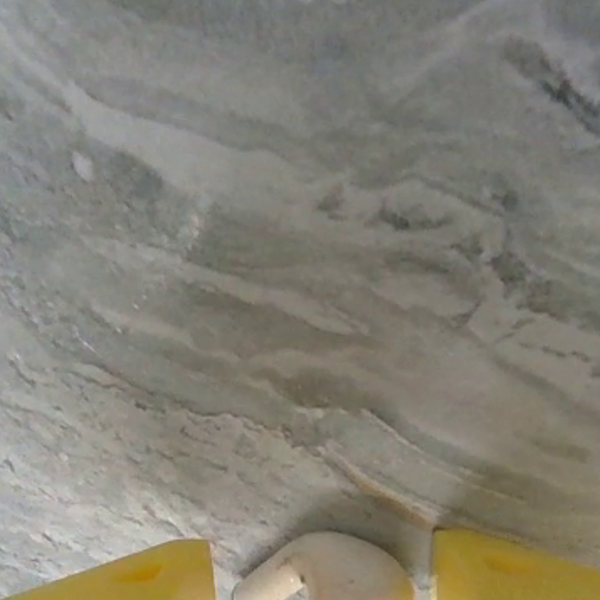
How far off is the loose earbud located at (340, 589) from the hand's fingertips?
6 mm.
